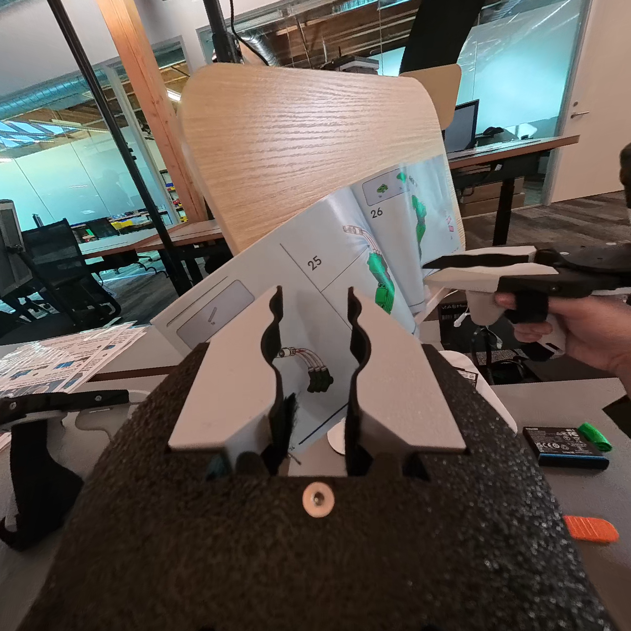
**Question:** Depth estimate for the spot at pixel (164, 20), please. Answer in inches.
**Answer:** Roughly 107 inches.

**Question:** State how much farther from the camera the spot at pixel (29, 265) is than the spot at pixel (326, 144). Answer in inches.
**Answer:** Estimated 31 inches.

**Question:** The spot at pixel (130, 230): how much farther than the spot at pixel (28, 268) in inches?
**Answer:** 118 inches behind.

**Question:** Tell me if the spot at pixel (83, 402) is beyond 20 inches from the camera.
**Answer:** No.

